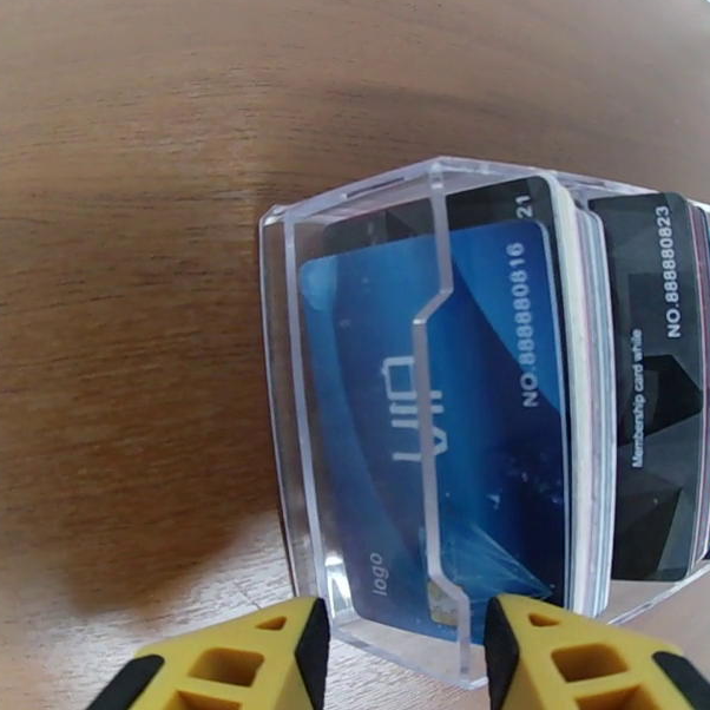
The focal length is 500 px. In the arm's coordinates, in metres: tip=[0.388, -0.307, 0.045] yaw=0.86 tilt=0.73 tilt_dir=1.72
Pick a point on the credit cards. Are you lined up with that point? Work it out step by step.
Credit cards: at (438, 382)
Where the gripper would land if lowered vertically: (426, 608)
Error right in the picture ≈ -0.002 m
Error up in the picture ≈ 0.045 m
Picture right, in the arm's axes = (cos(yaw), sin(yaw)) = (cos(0.86), sin(0.86)) = (0.652, 0.758)
Picture up, in the arm's axes = (-sin(yaw), cos(yaw)) = (-0.758, 0.652)
Move = error right · picture right + error up · picture up = -0.002 · (0.652, 0.758) + 0.045 · (-0.758, 0.652) = (-0.035, 0.028) m
New position = tip + move = (0.388, -0.307) + (-0.035, 0.028) = (0.353, -0.279) m
Distance to move = √((-0.035)² + 0.028²) = 0.045 m
Lined up (within 0.02 m)? 0.045 ≥ 0.02, so no
